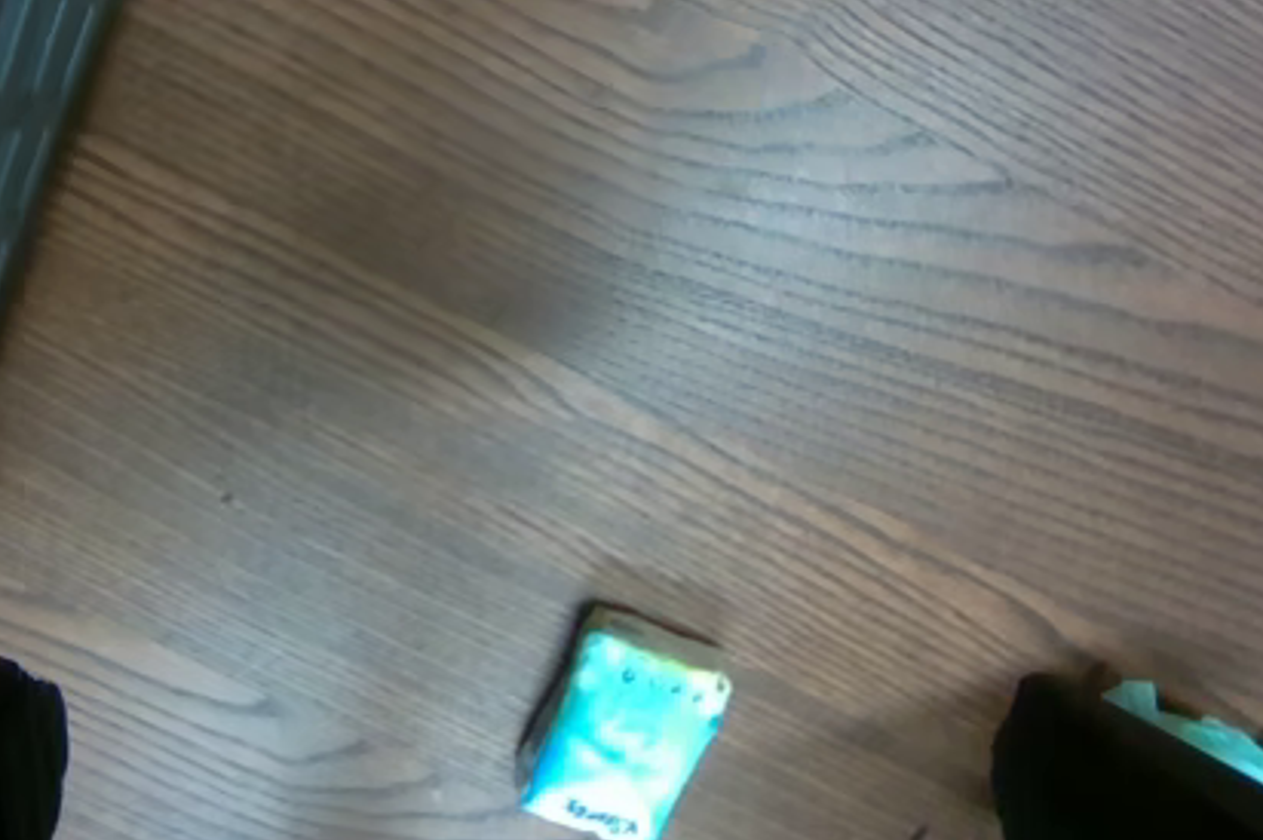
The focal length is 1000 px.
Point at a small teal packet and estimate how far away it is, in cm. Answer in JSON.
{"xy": [626, 728], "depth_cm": 33.8}
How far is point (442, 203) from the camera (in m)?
0.33
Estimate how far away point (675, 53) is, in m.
0.32
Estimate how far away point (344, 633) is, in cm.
36.2
